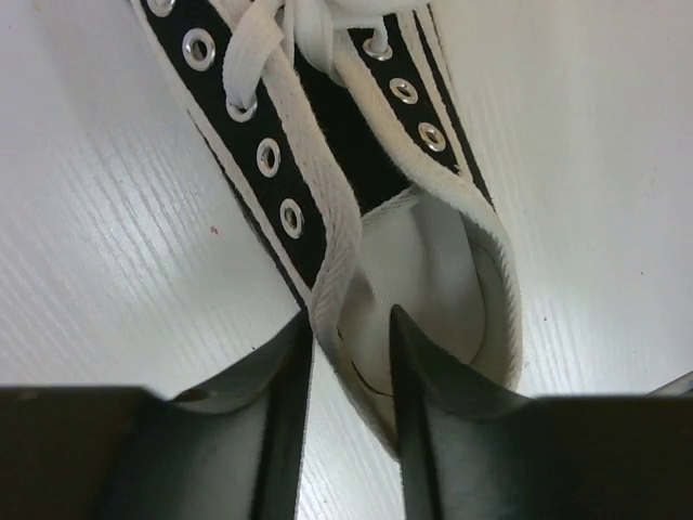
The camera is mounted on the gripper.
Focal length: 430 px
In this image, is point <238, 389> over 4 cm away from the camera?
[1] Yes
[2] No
[1]

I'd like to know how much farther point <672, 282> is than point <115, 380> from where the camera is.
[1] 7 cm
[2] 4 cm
[1]

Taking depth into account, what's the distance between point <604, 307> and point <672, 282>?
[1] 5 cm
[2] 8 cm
[1]

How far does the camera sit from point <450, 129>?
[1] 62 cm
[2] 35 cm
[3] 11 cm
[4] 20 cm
[3]

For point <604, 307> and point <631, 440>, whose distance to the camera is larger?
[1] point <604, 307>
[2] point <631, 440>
[1]

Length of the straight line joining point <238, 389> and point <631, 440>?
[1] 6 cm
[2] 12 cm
[1]

